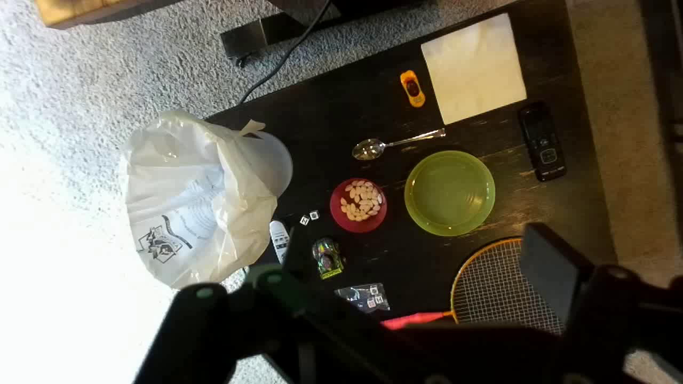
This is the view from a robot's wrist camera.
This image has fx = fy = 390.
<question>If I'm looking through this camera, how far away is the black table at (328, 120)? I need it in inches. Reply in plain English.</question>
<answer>I'd estimate 32.8 inches.</answer>
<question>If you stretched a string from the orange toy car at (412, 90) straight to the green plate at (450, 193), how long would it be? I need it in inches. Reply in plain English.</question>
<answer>9.1 inches or so.</answer>
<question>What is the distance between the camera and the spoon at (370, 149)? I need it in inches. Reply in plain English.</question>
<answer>I'd say 32.9 inches.</answer>
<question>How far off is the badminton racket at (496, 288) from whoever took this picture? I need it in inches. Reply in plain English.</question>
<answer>Somewhere near 33.4 inches.</answer>
